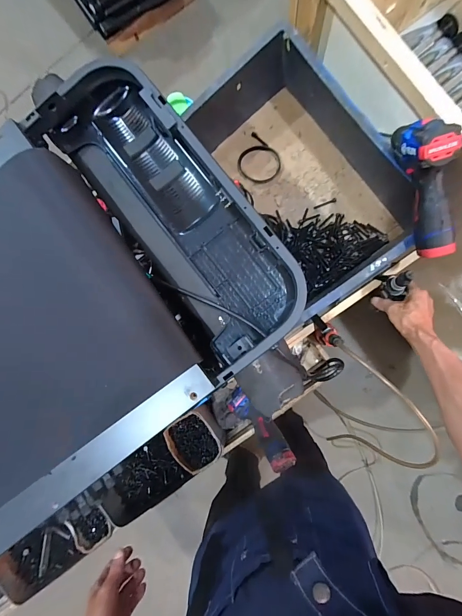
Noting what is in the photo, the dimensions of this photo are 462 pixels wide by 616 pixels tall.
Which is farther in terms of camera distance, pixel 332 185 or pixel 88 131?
pixel 332 185

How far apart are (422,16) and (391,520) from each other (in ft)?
5.695

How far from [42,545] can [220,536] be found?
457 millimetres

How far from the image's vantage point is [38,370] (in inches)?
29.80

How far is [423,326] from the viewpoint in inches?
21.76

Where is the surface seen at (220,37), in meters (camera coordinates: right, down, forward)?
(-0.050, -1.254, 1.446)

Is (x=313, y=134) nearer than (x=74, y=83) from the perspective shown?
No

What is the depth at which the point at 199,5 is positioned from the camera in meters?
1.415

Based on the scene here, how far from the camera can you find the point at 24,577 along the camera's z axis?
2.503 ft

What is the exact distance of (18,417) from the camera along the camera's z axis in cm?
70.5

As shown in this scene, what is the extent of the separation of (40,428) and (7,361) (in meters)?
0.184

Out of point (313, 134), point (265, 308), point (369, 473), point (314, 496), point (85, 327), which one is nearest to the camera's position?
point (265, 308)

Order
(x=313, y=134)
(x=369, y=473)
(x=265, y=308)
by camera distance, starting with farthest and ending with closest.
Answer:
(x=369, y=473) → (x=313, y=134) → (x=265, y=308)

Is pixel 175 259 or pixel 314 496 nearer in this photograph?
pixel 175 259

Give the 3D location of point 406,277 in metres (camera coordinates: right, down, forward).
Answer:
(0.306, -0.054, 0.545)

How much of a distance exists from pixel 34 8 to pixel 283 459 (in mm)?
2110

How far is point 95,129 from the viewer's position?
50.3cm

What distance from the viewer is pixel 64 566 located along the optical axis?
767 millimetres

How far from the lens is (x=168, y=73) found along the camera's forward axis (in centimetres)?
147.6

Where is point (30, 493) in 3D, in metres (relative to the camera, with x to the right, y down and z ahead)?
(-0.285, 0.264, 0.446)

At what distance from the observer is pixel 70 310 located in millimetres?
821

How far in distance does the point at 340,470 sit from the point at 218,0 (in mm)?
2150

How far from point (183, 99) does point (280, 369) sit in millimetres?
679
